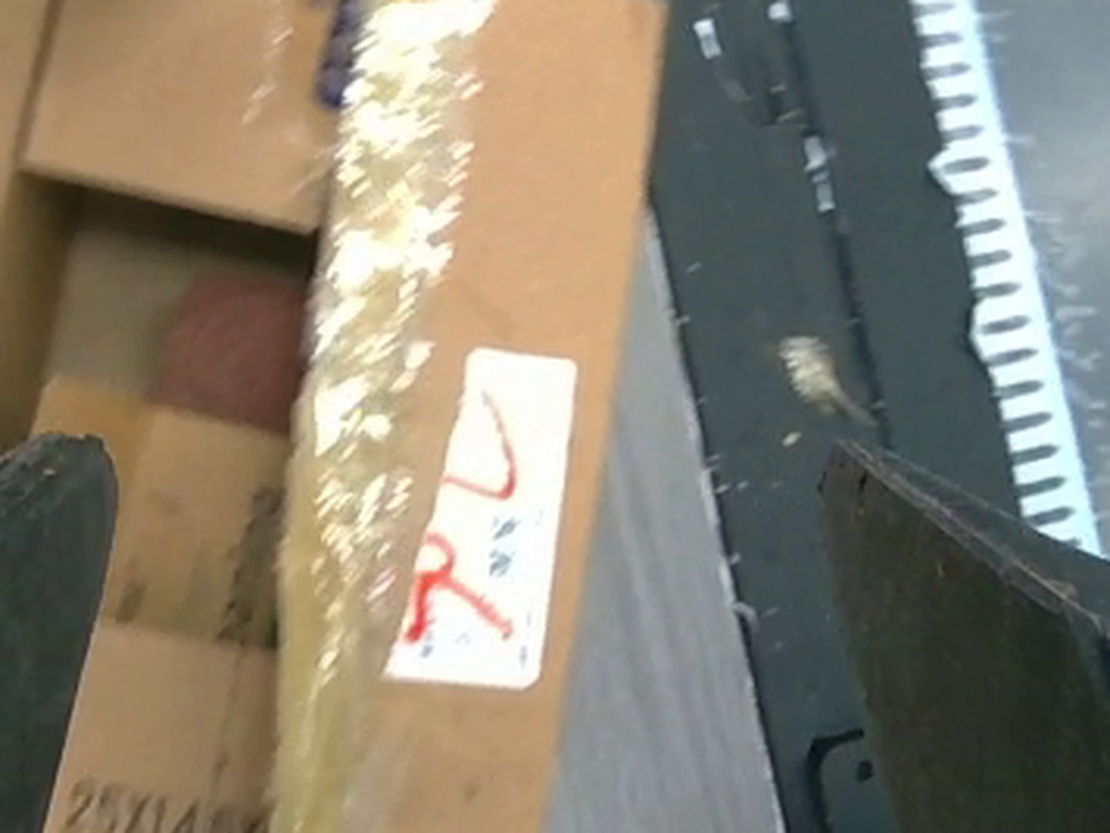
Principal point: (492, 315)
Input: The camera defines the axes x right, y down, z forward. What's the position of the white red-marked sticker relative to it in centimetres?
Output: [-0.3, 6.6, 28.0]
